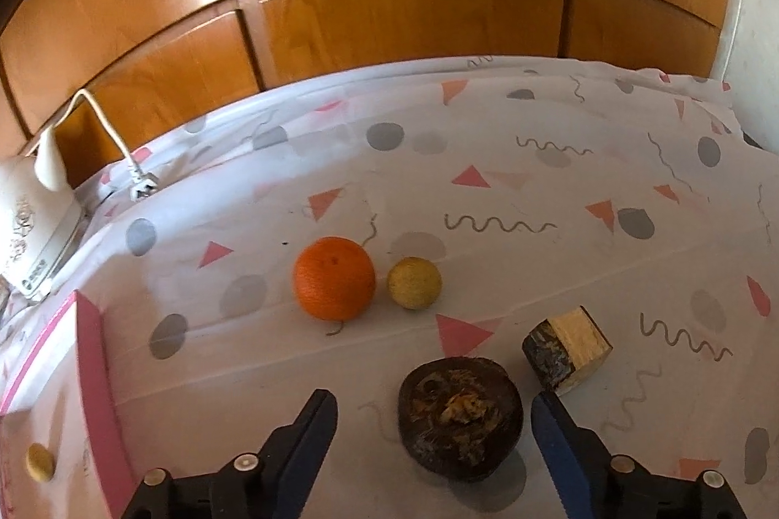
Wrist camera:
**Camera-to-dark brown round fruit @ (461, 416) range, in centimetres? Digits only.**
11.0

**2 centimeters: is the dark brown round fruit @ (461, 416) wider than that?**
yes

